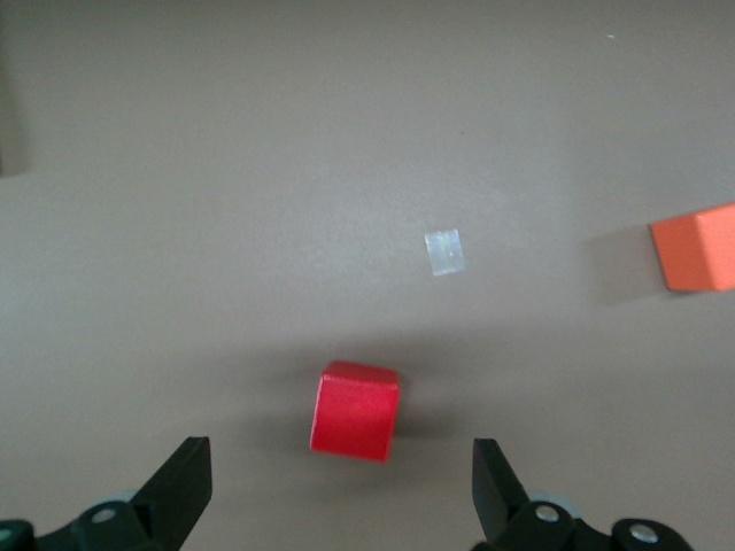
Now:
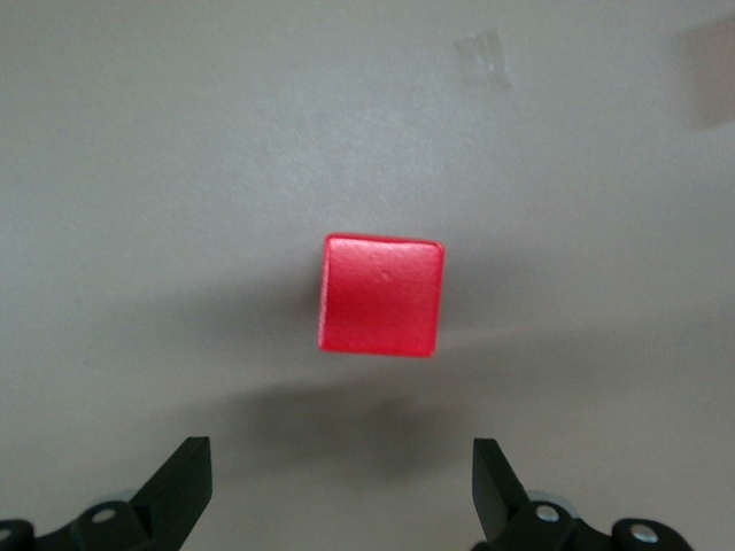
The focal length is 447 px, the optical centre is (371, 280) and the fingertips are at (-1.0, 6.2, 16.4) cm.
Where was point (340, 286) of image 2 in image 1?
[326, 409]
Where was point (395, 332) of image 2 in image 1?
[362, 443]
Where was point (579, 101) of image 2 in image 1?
[513, 281]
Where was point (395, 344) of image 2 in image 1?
[361, 451]
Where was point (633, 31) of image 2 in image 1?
[554, 237]
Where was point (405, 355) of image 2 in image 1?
[368, 458]
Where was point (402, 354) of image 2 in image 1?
[366, 457]
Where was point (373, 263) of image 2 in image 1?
[349, 395]
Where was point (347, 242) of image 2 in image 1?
[333, 379]
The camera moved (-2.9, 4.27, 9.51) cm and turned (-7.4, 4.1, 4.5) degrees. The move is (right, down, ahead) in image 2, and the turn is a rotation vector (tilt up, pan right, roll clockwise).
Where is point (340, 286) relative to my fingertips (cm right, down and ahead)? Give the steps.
Match in image 1: (326, 409)
Lens distortion: small
With the camera's turn undone = (326, 409) rotated by (7.4, -4.1, -4.5) degrees = (303, 354)
Disparity in y = 354 - 286 = 68 px
Pixels from centre = 354 - 280 = 74 px
Depth = (focal length * move down - pixels from centre * move ahead) / disparity = (447 * 4.27 - 74 * 9.51) / 68 = (1908.69 - 703.74) / 68 = 1204.95 / 68 = 17.7 cm
Right of the camera = (x - centre x) * depth / focal length = (340 - 371) * 17.7 / 447 = -1.2 cm
Down from the camera = (y - centre y) * depth / focal length = (286 - 280) * 17.7 / 447 = 0.2 cm
From the fingertips = (right, down, depth) - fingertips = (-1.2, 0.2, 17.7) - (-1.0, 6.2, 16.4) = (-0.2, -6.0, 1.3) cm
Between the fingers? no
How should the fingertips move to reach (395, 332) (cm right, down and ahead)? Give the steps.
Match in image 1: (362, 443)
Lens distortion: small
With the camera's turn undone = (362, 443) rotated by (7.4, -4.1, -4.5) degrees = (341, 382)
Disparity in x = 341 - 395 = -54 px
Pixels from centre = 341 - 371 = -30 px
Depth = (focal length * move right - pixels from centre * move ahead) / disparity = (447 * (-2.9) - (-30) * 9.51) / (-54) = (-1296.3 - (-285.3)) / (-54) = -1011 / (-54) = 18.7 cm
Right of the camera = (x - centre x) * depth / focal length = (395 - 371) * 18.7 / 447 = 1.0 cm
Down from the camera = (y - centre y) * depth / focal length = (332 - 280) * 18.7 / 447 = 2.2 cm
From the fingertips = (right, down, depth) - fingertips = (1.0, 2.2, 18.7) - (-1.0, 6.2, 16.4) = (2.0, -4.0, 2.3) cm
Between the fingers? no
